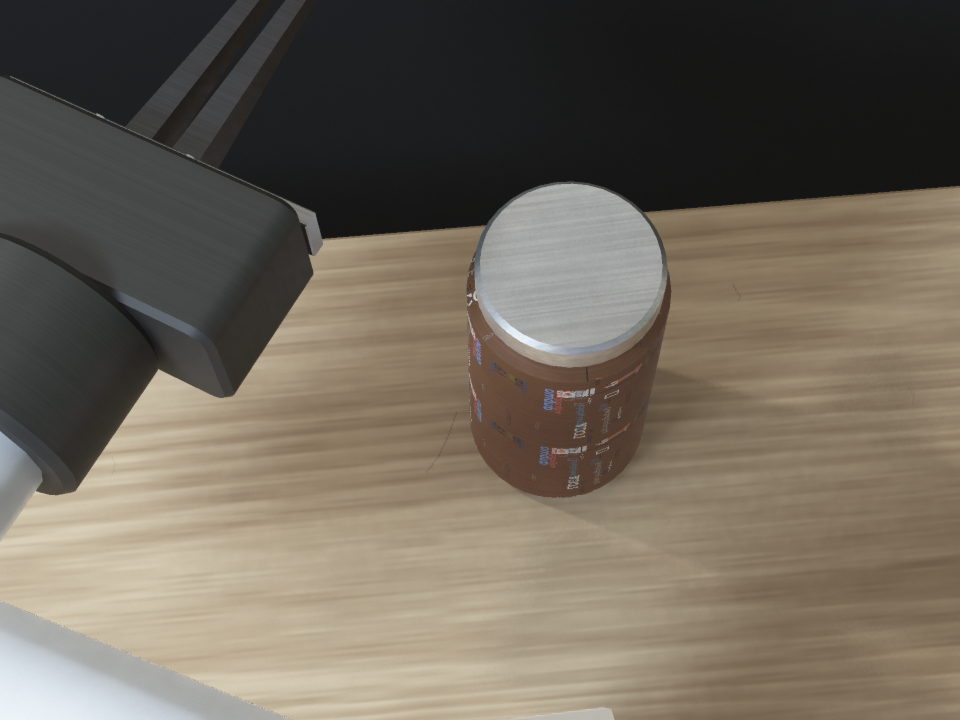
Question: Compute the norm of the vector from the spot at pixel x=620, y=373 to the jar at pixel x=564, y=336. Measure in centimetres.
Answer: 3.1 cm

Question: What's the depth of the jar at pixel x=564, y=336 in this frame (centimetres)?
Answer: 63.1 cm

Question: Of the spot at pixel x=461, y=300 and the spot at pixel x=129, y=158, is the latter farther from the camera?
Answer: No

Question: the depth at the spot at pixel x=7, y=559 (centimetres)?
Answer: 75.9 cm

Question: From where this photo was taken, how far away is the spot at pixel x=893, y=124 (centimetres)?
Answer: 107.6 cm

